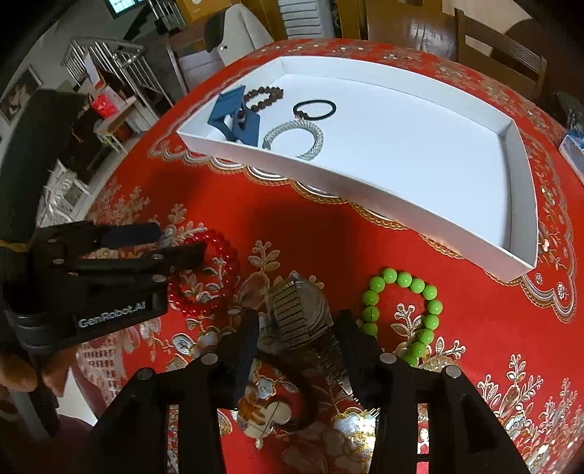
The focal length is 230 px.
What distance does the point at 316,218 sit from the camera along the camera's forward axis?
0.506ft

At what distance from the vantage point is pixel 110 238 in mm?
130

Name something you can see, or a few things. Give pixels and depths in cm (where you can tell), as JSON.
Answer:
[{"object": "white charm", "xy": [270, 412], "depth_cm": 11.0}, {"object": "red bead bracelet", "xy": [203, 277]}, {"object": "green bead bracelet", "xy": [401, 310]}, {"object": "metal watch", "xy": [298, 313], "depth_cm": 11.3}, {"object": "white tray", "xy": [328, 175], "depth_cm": 13.6}]

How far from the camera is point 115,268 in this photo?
0.086 metres

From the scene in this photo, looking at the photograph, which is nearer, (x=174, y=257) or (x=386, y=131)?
(x=174, y=257)

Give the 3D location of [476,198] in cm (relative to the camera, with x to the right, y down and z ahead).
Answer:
(14.8, -4.9, 13.4)

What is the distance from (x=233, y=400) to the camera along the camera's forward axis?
0.200 ft

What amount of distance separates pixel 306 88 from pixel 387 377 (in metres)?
0.309

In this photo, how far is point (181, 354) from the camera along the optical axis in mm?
135

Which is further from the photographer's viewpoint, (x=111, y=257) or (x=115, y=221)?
(x=115, y=221)

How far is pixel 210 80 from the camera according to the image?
33.0 centimetres

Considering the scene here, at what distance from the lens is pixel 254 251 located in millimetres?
154

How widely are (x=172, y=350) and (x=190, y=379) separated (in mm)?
99

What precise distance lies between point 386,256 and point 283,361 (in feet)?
0.297

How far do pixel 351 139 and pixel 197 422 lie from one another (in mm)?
212

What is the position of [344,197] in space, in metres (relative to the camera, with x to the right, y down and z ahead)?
(0.035, -0.044, 0.153)

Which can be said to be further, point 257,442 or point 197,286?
point 197,286

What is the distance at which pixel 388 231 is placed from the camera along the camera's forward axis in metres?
0.141
